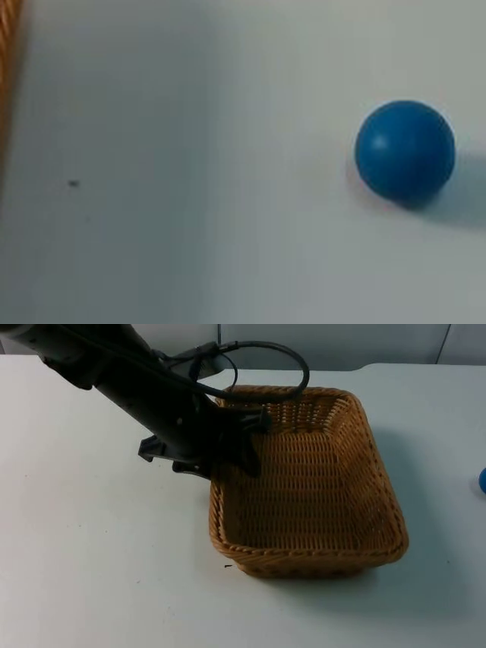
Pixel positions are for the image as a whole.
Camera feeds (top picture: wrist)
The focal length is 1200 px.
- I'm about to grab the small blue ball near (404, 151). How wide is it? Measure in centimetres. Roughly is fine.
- 4 centimetres
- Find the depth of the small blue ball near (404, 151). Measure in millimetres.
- 497 millimetres
